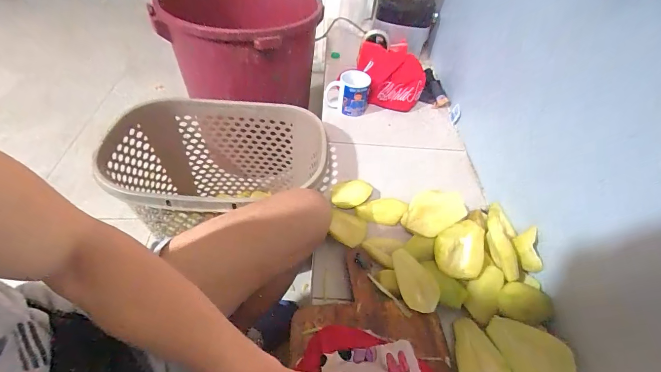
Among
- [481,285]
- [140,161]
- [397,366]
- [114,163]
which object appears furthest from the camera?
[140,161]

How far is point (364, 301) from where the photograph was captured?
0.491 metres

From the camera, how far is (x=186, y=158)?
84.9 cm

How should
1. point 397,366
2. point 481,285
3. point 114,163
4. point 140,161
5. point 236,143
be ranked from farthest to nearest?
point 236,143
point 140,161
point 114,163
point 481,285
point 397,366

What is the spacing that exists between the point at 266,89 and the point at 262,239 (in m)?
0.686

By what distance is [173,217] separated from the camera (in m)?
0.602

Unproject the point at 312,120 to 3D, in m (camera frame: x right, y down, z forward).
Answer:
(-0.044, -0.162, 0.750)

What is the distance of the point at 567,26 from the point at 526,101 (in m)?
0.222

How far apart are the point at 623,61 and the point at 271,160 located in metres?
1.019

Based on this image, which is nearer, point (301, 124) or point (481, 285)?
point (481, 285)

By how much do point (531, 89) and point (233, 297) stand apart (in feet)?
3.328

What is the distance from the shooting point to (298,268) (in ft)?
1.663

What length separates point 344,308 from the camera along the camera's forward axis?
0.481m

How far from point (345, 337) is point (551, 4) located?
1.065m

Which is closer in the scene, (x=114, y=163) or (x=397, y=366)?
(x=397, y=366)

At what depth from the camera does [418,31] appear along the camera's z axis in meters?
1.074

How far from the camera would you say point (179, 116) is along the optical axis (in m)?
0.750

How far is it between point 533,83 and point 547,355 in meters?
0.835

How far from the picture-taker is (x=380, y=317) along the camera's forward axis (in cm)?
47.2

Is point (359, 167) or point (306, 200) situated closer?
point (306, 200)

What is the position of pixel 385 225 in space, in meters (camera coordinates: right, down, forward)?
(0.111, 0.079, 0.617)

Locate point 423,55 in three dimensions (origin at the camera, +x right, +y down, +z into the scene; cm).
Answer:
(36.5, -51.4, 119.8)

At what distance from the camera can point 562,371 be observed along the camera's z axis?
0.423m
